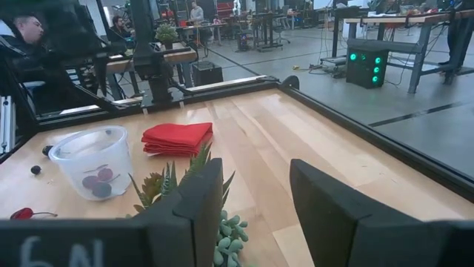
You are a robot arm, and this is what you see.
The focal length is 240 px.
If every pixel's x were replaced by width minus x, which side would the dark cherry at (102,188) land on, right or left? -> right
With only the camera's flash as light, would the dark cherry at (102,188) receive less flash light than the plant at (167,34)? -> no
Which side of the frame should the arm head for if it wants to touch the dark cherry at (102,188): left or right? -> left
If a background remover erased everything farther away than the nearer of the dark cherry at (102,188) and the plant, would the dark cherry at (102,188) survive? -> yes
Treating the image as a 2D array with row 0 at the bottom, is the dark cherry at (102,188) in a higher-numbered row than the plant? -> no
